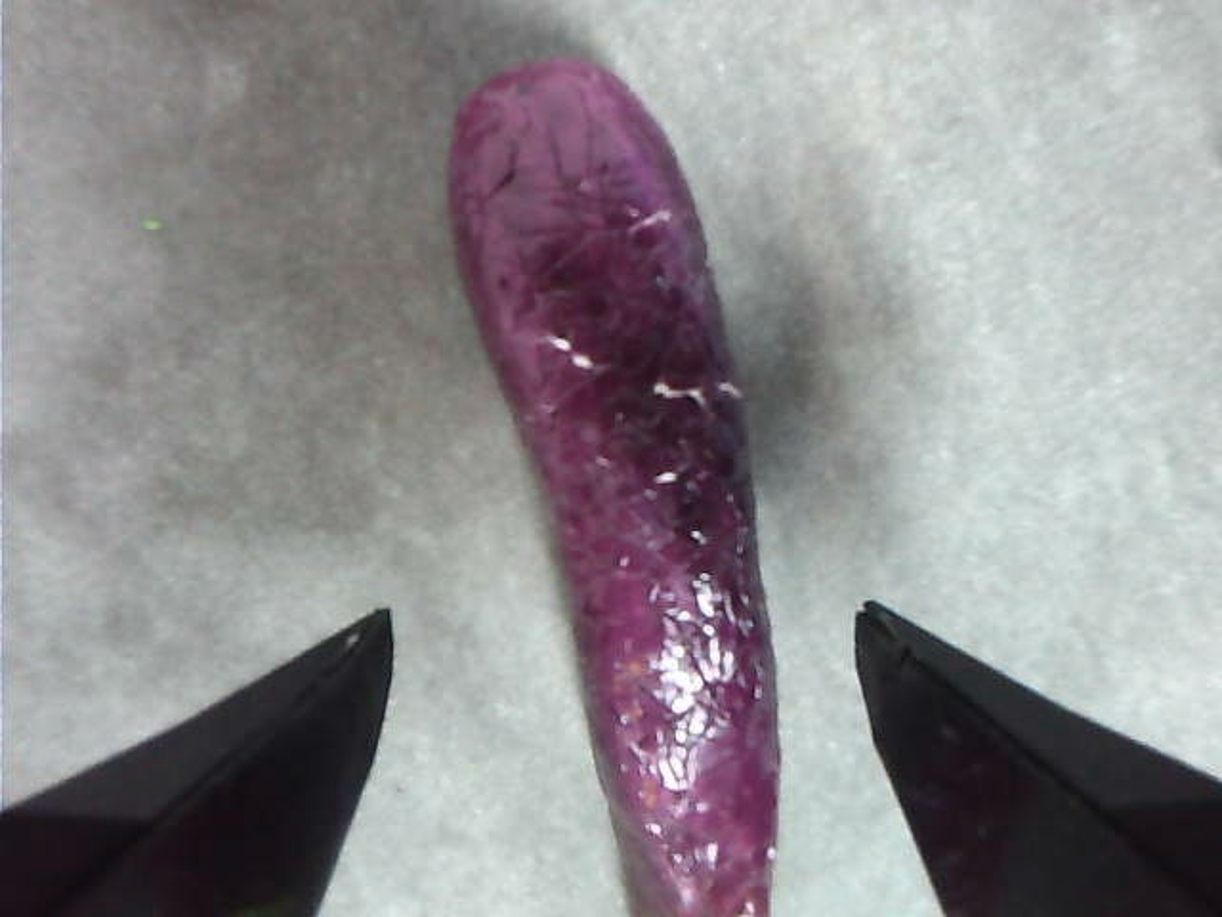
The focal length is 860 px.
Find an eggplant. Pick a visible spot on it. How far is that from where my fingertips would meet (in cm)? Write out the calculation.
Where the fingertips would meet: pixel (624, 634), depth ≈ 13.3 cm
Eggplant: pixel (642, 514), depth ≈ 12.2 cm
Forward = object depth - fingertip depth = 12.2 - 13.3 = -1.1 cm
Right of the fingertips ≈ 0.3 cm
Down from the fingertips ≈ -1.9 cm
Straight-line distance = √(forward² + right² + down²) = √((-1.1)² + 0.3² + (-1.9)²) = 2.2 cm
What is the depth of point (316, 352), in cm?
15.2
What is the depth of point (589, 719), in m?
0.15
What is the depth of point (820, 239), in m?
0.16
